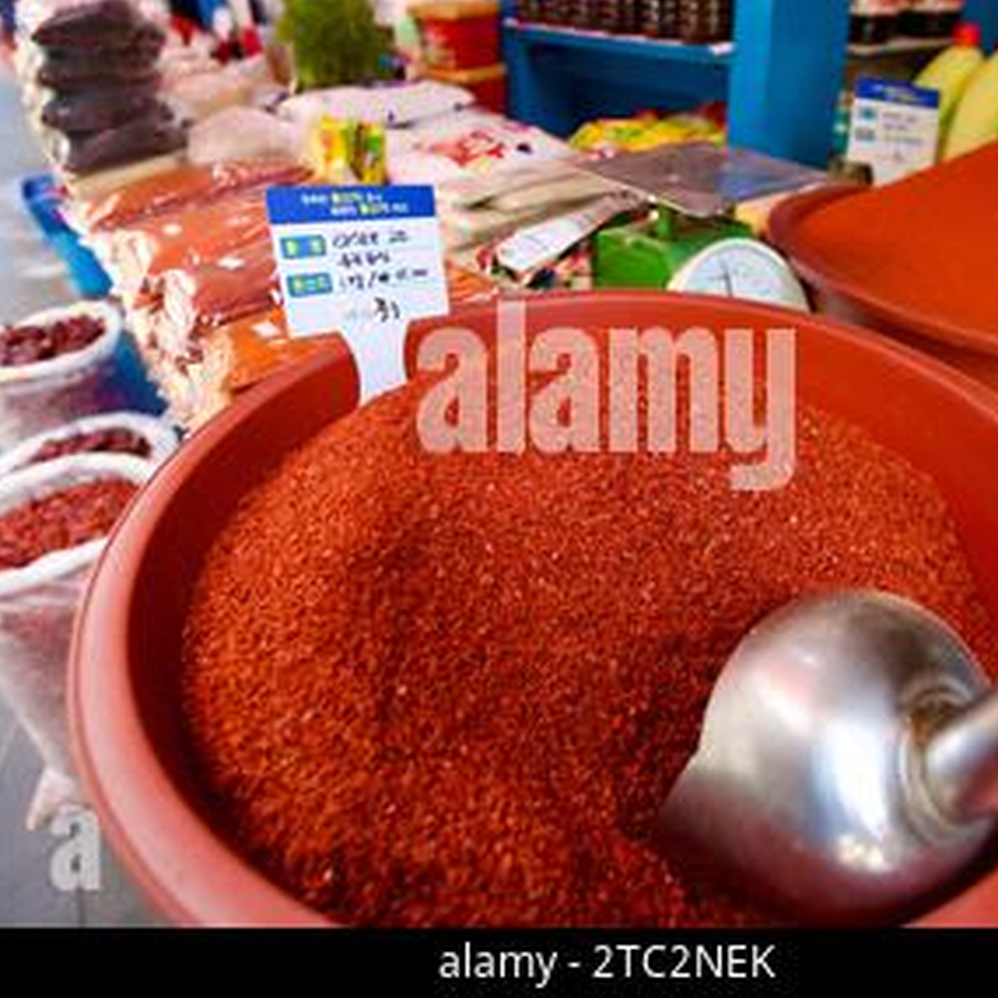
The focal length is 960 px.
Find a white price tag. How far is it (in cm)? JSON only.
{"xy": [358, 267], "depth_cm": 65.4}
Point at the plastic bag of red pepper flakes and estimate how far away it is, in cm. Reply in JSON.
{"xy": [22, 607], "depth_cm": 98.2}
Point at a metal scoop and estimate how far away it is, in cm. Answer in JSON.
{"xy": [933, 744], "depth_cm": 38.4}
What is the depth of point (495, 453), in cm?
57.4
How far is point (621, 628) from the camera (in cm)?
51.6
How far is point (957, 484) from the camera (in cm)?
59.3
